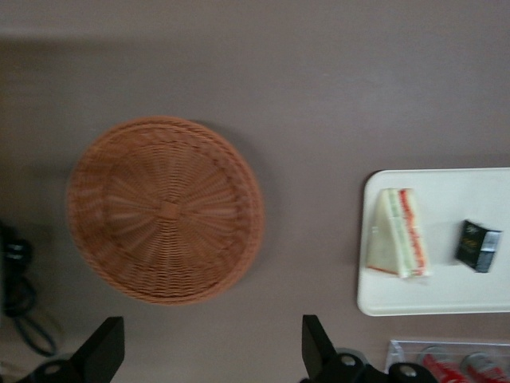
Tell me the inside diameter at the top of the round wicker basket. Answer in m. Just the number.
0.27
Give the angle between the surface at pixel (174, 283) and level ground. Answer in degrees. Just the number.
40
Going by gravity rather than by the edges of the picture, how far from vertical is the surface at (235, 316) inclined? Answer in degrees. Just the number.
90
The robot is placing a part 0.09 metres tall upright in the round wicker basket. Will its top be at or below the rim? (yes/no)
No.
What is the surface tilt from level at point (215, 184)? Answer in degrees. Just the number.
3
